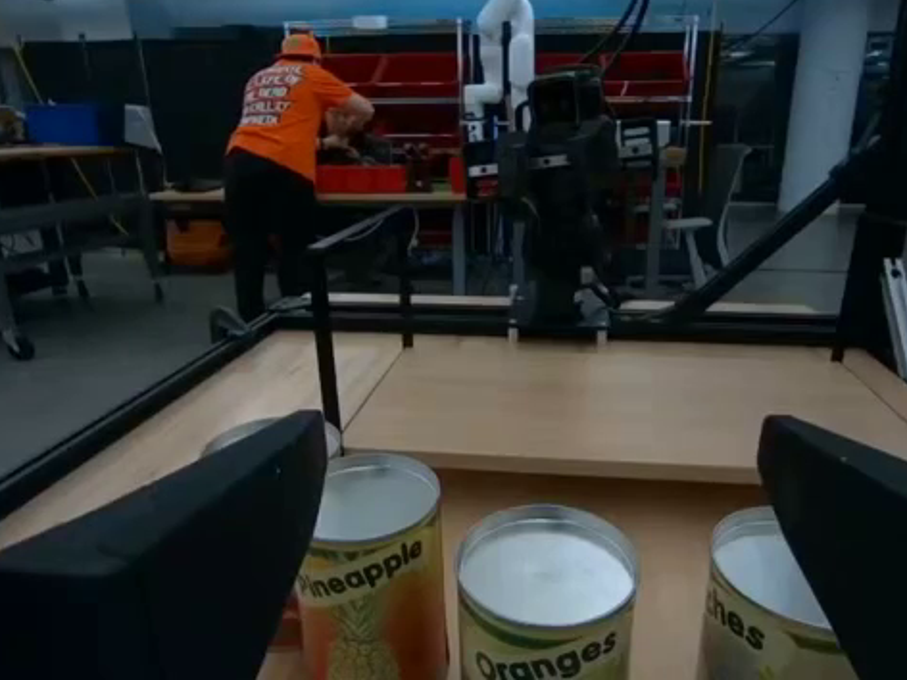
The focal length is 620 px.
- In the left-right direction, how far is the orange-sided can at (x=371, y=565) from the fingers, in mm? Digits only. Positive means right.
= -60
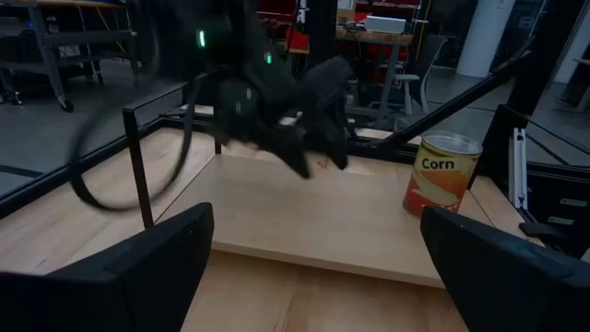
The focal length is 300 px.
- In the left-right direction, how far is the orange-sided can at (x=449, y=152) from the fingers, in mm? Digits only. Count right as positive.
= 161
